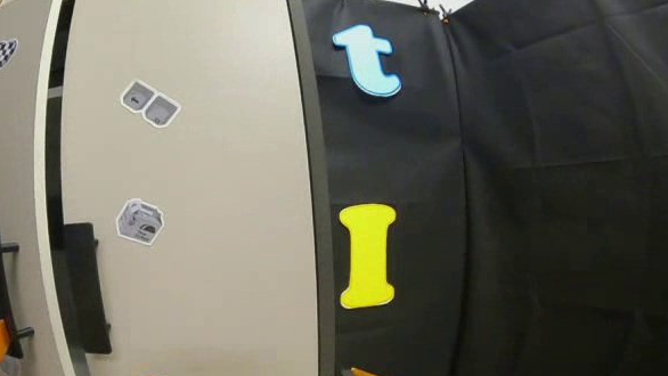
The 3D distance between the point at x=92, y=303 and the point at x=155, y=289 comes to 6.1 centimeters.
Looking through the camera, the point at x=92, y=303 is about 25.4 centimeters away.
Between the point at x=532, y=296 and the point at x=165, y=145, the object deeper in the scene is the point at x=532, y=296.
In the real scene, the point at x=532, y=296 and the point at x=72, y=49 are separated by 110.2 centimeters, point to point.
